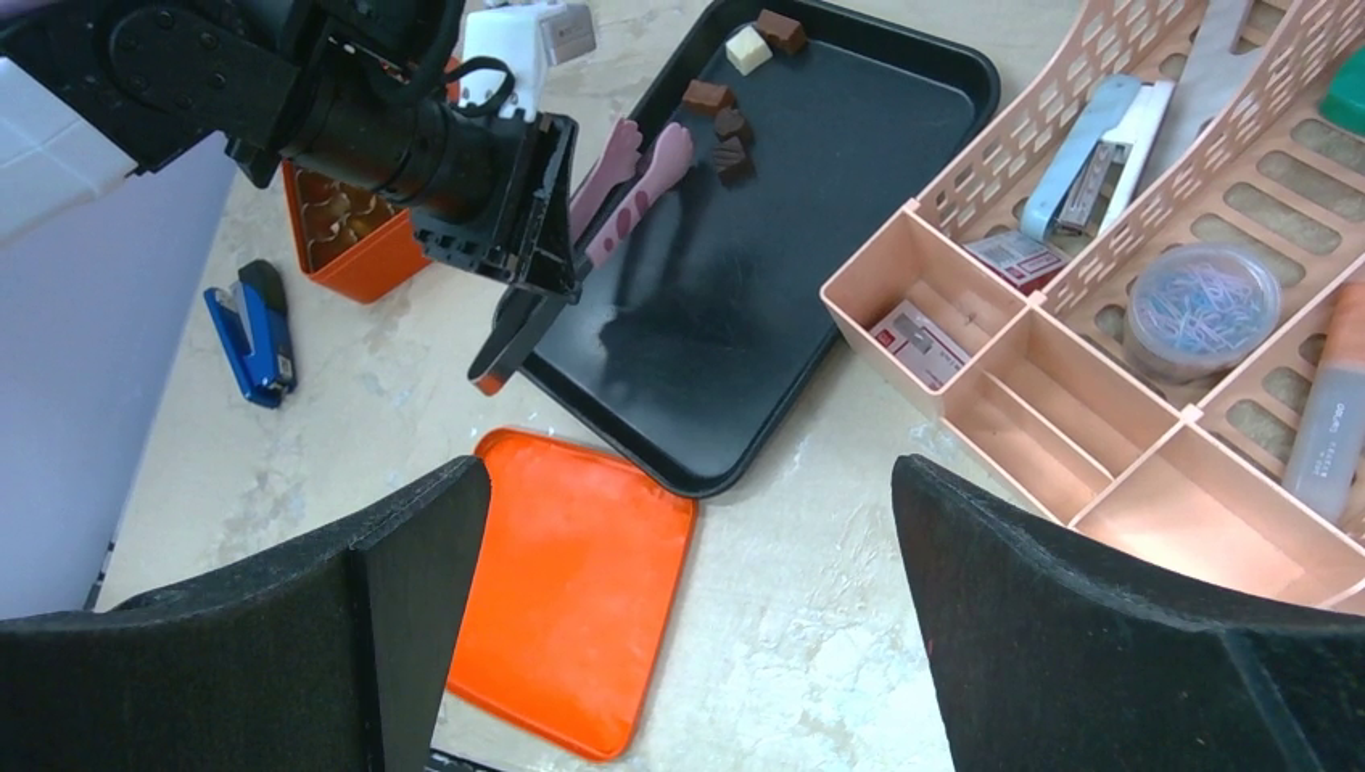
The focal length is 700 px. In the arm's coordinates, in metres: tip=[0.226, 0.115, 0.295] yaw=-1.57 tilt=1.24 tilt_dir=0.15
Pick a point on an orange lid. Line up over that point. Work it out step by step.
Orange lid: at (589, 529)
Going straight down, the gripper lands at: (884, 566)
Error right in the picture ≈ -0.195 m
Error up in the picture ≈ 0.030 m
Picture right, in the arm's axes = (cos(yaw), sin(yaw)) = (cos(-1.57), sin(-1.57)) = (0.001, -1.000)
Picture up, in the arm's axes = (-sin(yaw), cos(yaw)) = (1.000, 0.001)
Move = error right × picture right + error up × picture up = -0.195 × (0.001, -1.000) + 0.030 × (1.000, 0.001) = (0.030, 0.195) m
Goal = tip + move = (0.226, 0.115) + (0.030, 0.195) = (0.256, 0.310) m
Distance to move = √(0.030² + 0.195²) = 0.197 m
Lined up before moving (within 0.02 m)? 0.197 ≥ 0.02, so no
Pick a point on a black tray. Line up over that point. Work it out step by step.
Black tray: at (684, 349)
Going straight down, the gripper lands at: (884, 566)
Error right in the picture ≈ -0.125 m
Error up in the picture ≈ 0.152 m
Picture right, in the arm's axes = (cos(yaw), sin(yaw)) = (cos(-1.57), sin(-1.57)) = (0.001, -1.000)
Picture up, in the arm's axes = (-sin(yaw), cos(yaw)) = (1.000, 0.001)
Move = error right × picture right + error up × picture up = -0.125 × (0.001, -1.000) + 0.152 × (1.000, 0.001) = (0.152, 0.125) m
Goal = tip + move = (0.226, 0.115) + (0.152, 0.125) = (0.378, 0.240) m
Distance to move = √(0.152² + 0.125²) = 0.197 m
Lined up before moving (within 0.02 m)? 0.197 ≥ 0.02, so no
